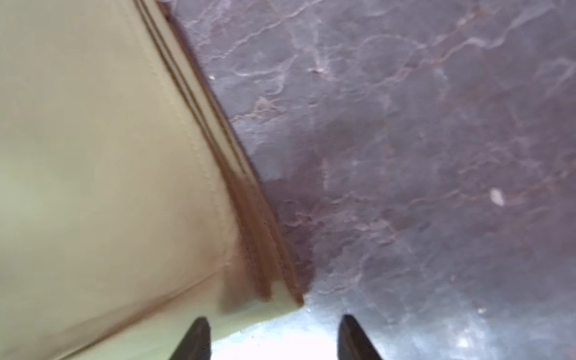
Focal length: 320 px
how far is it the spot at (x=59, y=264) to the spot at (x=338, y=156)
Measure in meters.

approx. 0.130 m

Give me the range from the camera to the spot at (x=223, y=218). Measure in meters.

approx. 0.136 m

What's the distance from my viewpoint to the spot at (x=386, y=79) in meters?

approx. 0.126 m

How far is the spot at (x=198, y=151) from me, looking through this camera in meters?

approx. 0.137 m

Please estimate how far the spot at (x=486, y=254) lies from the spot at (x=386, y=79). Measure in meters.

approx. 0.072 m

